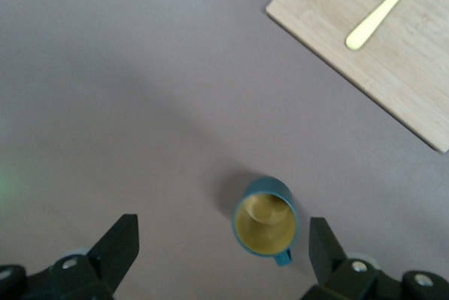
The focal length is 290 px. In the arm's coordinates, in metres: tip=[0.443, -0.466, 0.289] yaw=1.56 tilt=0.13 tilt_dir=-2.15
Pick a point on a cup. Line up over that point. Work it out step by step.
Cup: at (265, 217)
Going straight down, the gripper lands at: (257, 158)
Gap right in the picture ≈ 0.011 m
Gap up in the picture ≈ -0.093 m
Picture right, in the arm's axes = (cos(yaw), sin(yaw)) = (cos(1.56), sin(1.56)) = (0.011, 1.000)
Picture up, in the arm's axes = (-sin(yaw), cos(yaw)) = (-1.000, 0.011)
Move = gap right × picture right + gap up × picture up = 0.011 × (0.011, 1.000) + (-0.093) × (-1.000, 0.011) = (0.093, 0.010) m
Goal = tip + move = (0.443, -0.466) + (0.093, 0.010) = (0.536, -0.456) m
Distance to move = √(0.093² + 0.010²) = 0.094 m
Lined up before the move (within 0.02 m)? 0.094 ≥ 0.02, so no
